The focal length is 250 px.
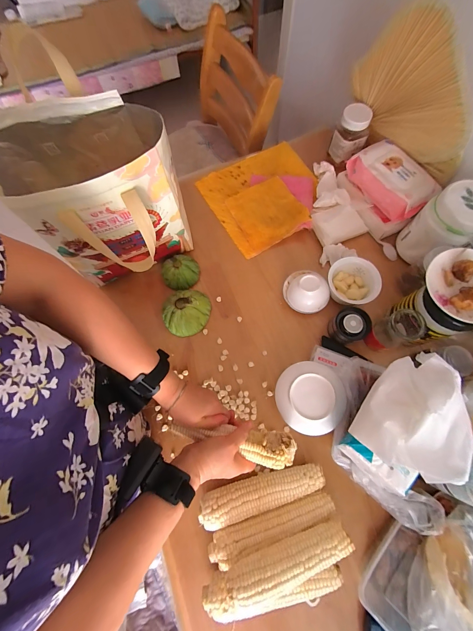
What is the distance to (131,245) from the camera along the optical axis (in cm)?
49.6

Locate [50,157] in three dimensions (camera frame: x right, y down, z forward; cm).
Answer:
(-35.9, -30.5, 48.6)

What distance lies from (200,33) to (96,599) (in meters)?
2.53

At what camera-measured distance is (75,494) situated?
0.22 meters

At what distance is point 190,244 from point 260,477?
497mm

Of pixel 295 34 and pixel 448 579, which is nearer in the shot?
pixel 448 579

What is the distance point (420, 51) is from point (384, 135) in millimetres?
171

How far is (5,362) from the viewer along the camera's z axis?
0.19 metres

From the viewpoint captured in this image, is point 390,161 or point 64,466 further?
point 390,161

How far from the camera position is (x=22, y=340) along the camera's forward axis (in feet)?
0.67

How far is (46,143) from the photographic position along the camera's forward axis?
18.04 inches

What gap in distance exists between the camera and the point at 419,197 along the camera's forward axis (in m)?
0.52

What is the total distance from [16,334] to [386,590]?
0.61 m

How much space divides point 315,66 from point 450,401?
1.37m

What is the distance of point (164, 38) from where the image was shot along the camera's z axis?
1.71 metres

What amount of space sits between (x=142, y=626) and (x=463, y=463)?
2.828 feet

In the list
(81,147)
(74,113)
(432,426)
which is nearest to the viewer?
(432,426)

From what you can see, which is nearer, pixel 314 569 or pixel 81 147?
pixel 314 569

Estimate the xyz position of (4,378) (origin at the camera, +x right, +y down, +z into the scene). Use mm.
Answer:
(-171, 47, 186)

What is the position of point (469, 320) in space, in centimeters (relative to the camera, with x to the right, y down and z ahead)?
(34.2, 0.7, 37.0)

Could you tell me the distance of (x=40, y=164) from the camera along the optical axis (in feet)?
1.60

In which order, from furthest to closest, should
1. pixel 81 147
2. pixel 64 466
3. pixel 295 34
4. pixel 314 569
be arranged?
pixel 295 34 → pixel 81 147 → pixel 314 569 → pixel 64 466

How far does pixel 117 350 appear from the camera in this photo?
32.4cm
